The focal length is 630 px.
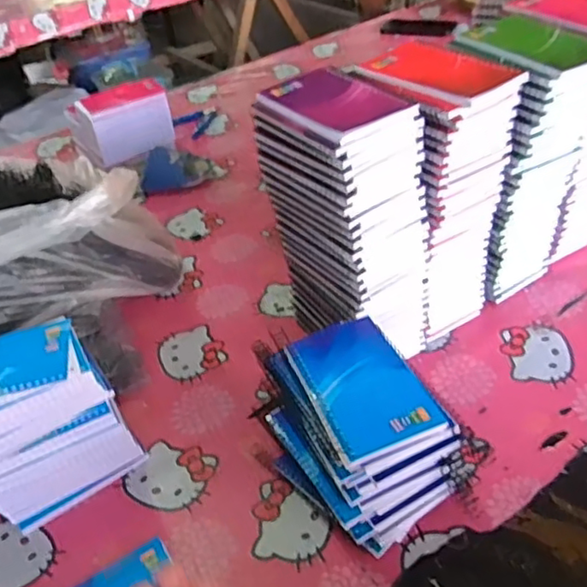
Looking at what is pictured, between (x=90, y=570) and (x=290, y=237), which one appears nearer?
(x=90, y=570)

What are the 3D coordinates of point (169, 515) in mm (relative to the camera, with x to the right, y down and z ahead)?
(-115, 207, 581)

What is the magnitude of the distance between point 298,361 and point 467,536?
20.9cm

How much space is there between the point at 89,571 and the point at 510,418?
1.390 ft

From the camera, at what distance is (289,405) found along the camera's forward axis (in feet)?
1.794

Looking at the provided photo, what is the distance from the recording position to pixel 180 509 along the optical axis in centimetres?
58.5

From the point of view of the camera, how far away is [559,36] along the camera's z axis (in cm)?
62.0

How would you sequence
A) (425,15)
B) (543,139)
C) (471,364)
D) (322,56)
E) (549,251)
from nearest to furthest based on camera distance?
(543,139)
(471,364)
(549,251)
(322,56)
(425,15)

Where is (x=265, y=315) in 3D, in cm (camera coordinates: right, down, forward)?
(-3.5, 2.8, 79.1)

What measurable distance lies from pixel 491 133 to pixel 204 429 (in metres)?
0.405

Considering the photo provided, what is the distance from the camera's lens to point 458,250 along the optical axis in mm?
672

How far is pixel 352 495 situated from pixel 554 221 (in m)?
0.427

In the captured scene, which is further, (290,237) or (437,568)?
(290,237)

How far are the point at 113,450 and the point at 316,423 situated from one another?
0.214 m

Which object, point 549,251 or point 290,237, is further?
point 549,251

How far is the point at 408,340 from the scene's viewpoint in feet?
2.268

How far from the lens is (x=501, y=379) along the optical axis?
674 millimetres

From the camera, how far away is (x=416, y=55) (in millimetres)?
626

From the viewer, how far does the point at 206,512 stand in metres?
0.582

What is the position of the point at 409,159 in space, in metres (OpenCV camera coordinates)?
(0.102, -0.117, 0.561)

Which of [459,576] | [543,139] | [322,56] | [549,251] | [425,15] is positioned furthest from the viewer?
[425,15]

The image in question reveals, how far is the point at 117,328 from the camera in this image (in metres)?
0.715

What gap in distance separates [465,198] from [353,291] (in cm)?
14.6
